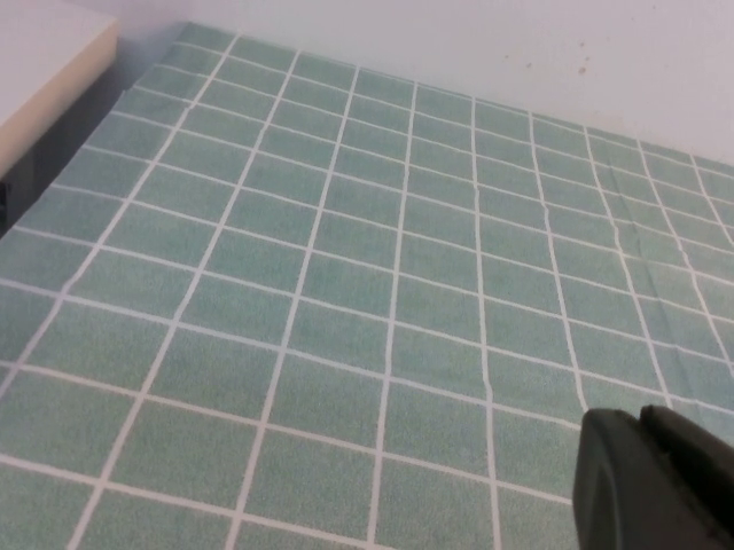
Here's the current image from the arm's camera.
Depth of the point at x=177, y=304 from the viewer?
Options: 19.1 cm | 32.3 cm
32.3 cm
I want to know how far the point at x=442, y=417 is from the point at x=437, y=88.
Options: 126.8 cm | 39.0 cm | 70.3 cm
39.0 cm
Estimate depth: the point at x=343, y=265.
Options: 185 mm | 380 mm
380 mm
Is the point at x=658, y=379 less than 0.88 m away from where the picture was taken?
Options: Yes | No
Yes
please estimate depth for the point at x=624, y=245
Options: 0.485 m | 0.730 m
0.485 m
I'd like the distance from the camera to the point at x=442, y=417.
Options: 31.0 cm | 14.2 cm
31.0 cm
